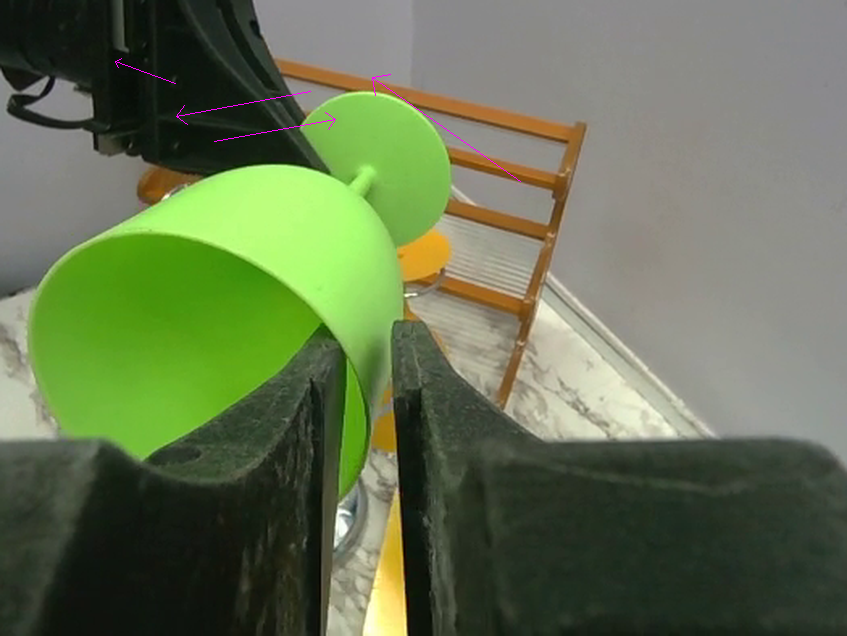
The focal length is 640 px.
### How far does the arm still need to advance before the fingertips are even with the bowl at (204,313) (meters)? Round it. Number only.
0.03

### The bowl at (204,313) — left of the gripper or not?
yes

